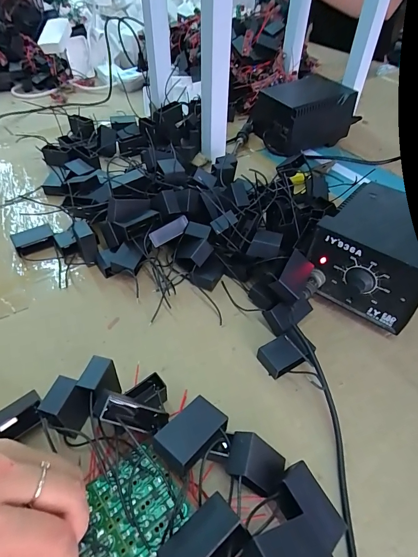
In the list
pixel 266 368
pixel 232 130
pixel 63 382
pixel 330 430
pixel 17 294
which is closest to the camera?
pixel 63 382

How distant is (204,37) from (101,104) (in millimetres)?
372

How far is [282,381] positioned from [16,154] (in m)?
0.59

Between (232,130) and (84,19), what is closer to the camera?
(232,130)

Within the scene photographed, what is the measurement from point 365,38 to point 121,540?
79.7cm

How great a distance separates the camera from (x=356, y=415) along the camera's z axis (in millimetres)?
297

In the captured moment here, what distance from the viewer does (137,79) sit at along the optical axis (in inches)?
31.94

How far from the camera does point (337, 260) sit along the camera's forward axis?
13.44 inches

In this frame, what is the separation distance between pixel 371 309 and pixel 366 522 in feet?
0.60

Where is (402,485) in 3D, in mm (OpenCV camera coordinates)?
(149, 159, 262)

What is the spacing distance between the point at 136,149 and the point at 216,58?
19.5 cm

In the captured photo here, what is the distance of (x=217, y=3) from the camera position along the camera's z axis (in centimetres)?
43.1

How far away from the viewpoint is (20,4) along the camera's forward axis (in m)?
0.85

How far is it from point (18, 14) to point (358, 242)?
1.03m

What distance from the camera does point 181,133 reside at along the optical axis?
2.001 ft

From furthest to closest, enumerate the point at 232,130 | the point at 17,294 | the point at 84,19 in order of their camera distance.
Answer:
the point at 84,19 → the point at 232,130 → the point at 17,294

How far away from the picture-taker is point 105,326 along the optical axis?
1.160 ft

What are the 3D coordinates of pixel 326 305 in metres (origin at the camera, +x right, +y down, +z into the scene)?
(0.132, 0.030, 0.382)

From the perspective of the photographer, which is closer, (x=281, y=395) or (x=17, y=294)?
(x=281, y=395)

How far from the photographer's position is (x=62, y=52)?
805mm

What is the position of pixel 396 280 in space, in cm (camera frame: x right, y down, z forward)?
(17.2, 0.2, 31.3)

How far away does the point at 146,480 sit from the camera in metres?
0.24

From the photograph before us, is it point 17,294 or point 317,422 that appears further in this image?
point 17,294
